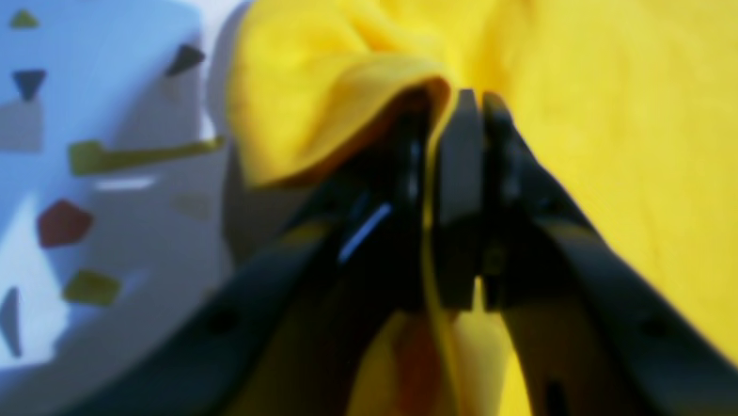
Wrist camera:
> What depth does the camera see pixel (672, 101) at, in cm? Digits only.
13.6
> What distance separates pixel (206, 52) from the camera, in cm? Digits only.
11.7
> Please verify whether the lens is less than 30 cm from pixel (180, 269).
Yep.
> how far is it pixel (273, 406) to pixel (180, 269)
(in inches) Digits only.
2.1
